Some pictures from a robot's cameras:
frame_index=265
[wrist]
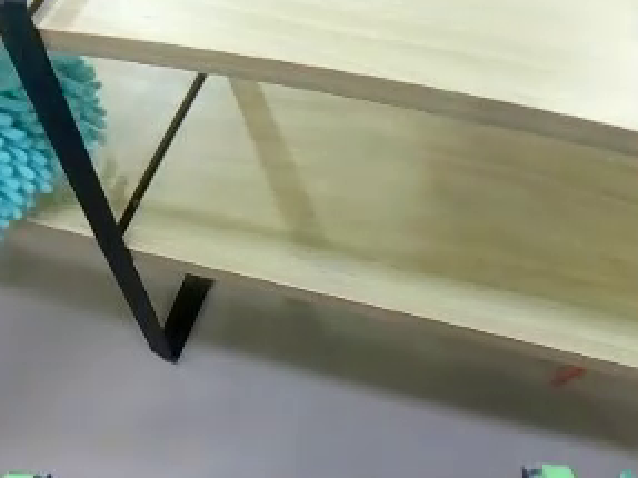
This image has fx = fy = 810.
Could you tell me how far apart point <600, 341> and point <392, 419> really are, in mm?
about 199 millimetres
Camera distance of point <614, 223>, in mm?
about 487 millimetres
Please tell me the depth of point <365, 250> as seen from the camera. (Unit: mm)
about 485 millimetres
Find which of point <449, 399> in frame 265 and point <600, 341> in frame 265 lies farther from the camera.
point <449, 399> in frame 265
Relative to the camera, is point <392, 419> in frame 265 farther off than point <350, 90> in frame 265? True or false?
true
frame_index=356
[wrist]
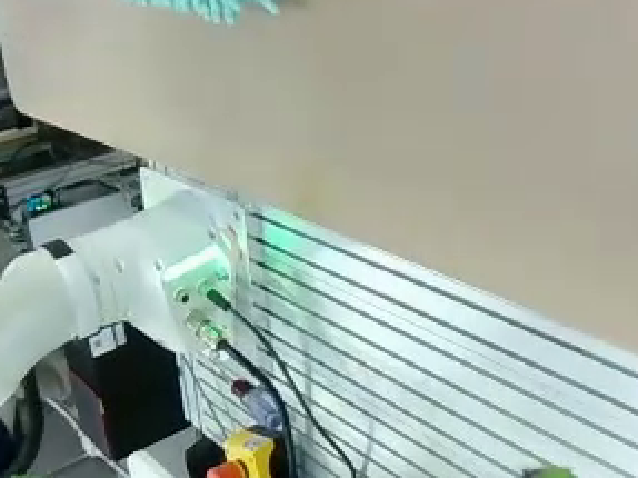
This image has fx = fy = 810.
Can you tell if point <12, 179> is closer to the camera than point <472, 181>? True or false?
false
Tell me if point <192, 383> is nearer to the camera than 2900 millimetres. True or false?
true
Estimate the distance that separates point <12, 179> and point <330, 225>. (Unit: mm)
about 2353 millimetres
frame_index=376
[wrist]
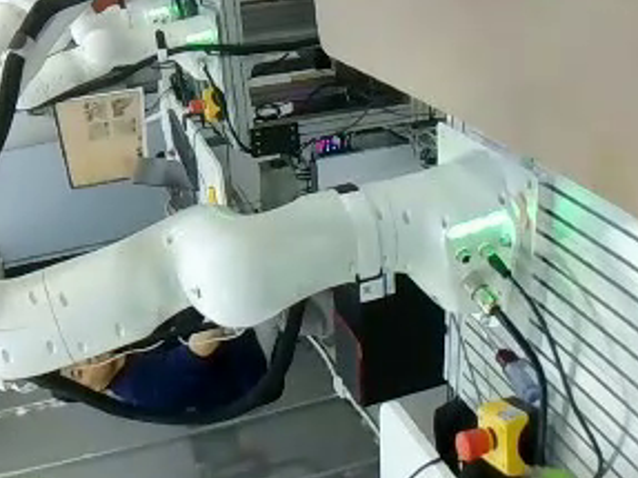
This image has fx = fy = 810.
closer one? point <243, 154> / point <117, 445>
point <243, 154>
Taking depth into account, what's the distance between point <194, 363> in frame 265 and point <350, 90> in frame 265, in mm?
about 356 millimetres
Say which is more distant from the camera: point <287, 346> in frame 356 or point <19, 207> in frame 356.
point <19, 207> in frame 356
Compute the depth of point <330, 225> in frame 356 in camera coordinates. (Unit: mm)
about 554 millimetres
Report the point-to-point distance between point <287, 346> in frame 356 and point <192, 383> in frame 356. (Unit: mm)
about 326 millimetres
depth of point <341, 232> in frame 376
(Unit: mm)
about 888 millimetres
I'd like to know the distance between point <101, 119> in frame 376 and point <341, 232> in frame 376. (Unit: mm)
about 2342 millimetres
